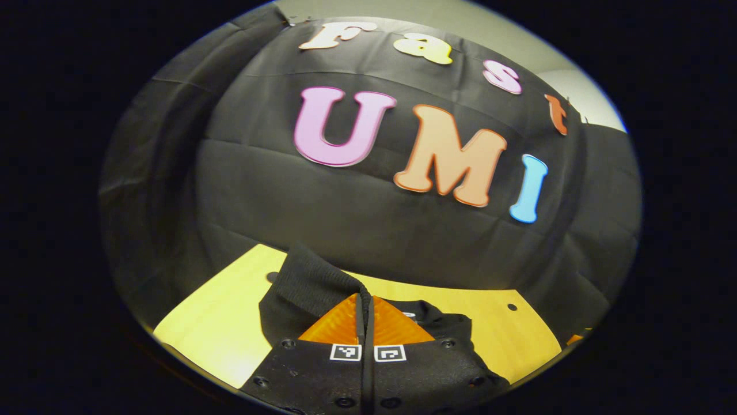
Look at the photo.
The range from the camera to the point at 269,162 is 50 centimeters.
The range from the camera to the point at 303,111 is 48 centimeters.
The range from the camera to the point at 403,323 is 9 centimeters.
The range from the camera to the point at 388,259 is 54 centimeters.
The range from the camera to the point at 278,242 is 54 centimeters.
